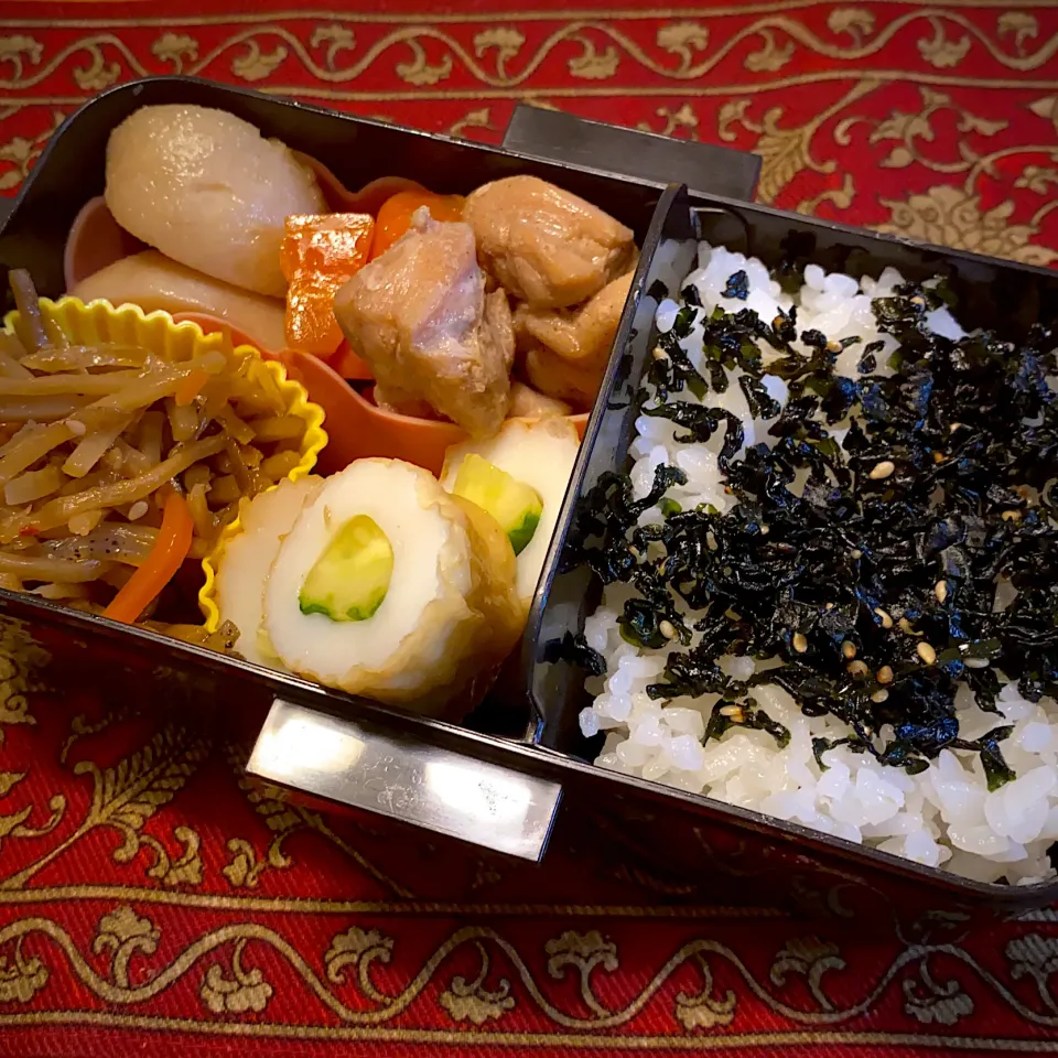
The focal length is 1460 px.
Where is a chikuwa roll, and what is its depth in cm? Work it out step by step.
Position in the image: (395, 591)
Opposite edges: (293, 527), (503, 659)
Size in the image = √((503 − 293)² + (659 − 527)²) = 248 px
Physical size ≈ 3.7 cm
Distance = focal length × physical size / size in the image = 1460 × 3.7 / 248 = 21.8 cm
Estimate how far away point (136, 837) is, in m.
0.250
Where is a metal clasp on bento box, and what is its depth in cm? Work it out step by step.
Position in the image: (405, 779)
Opposite edges: (259, 735), (550, 823)
Size in the image = √((550 − 259)² + (823 − 735)²) = 304 px
Physical size ≈ 4.4 cm
Distance = focal length × physical size / size in the image = 1460 × 4.4 / 304 = 21.1 cm
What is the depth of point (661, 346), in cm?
25.4
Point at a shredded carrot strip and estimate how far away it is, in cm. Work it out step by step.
Position in the image: (157, 562)
Opposite edges: (122, 622), (186, 503)
Size in the image = √((186 − 122)² + (622 − 503)²) = 135 px
Physical size ≈ 2.2 cm
Distance = focal length × physical size / size in the image = 1460 × 2.2 / 135 = 23.8 cm
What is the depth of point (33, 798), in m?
0.253
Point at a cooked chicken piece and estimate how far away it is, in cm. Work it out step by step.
Position in the image: (433, 326)
Opposite edges: (393, 245), (486, 434)
Size in the image = √((486 − 393)² + (434 − 245)²) = 211 px
Physical size ≈ 3.4 cm
Distance = focal length × physical size / size in the image = 1460 × 3.4 / 211 = 23.5 cm
